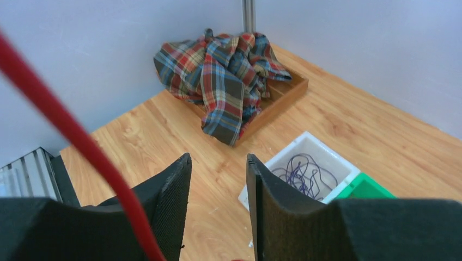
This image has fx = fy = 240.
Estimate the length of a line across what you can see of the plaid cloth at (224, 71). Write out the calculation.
True size ≈ 26.5 cm
Edge pixels: (189, 102), (265, 36)
Size in the image = √((265 − 189)² + (102 − 36)²) = 101 px
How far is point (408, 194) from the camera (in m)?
0.440
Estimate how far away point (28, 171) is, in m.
0.568
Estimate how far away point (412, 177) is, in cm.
45.9
